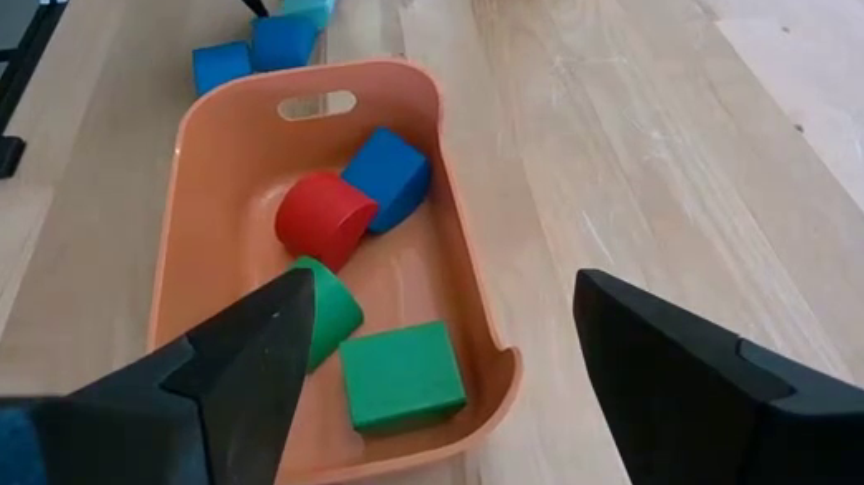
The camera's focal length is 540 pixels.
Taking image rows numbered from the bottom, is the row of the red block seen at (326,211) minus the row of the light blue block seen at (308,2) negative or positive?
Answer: negative
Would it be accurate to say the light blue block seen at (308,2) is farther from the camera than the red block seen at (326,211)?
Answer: yes
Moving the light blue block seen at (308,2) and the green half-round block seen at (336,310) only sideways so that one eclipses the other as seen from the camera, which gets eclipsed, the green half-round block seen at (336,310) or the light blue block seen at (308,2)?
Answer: the light blue block
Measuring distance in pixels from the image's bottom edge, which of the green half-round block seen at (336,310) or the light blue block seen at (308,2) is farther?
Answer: the light blue block
